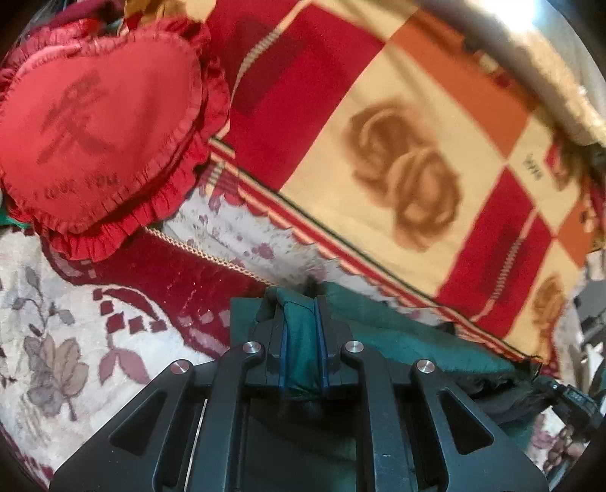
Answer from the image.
In camera coordinates, the spot at pixel (446, 217) has a depth of twenty-nine centimetres.
In camera coordinates, the spot at pixel (490, 185) has a depth of twenty-seven centimetres.
In camera coordinates, the spot at pixel (171, 411) has a depth of five centimetres.
In camera coordinates, the spot at pixel (468, 315) has a depth of thirty-three centimetres.
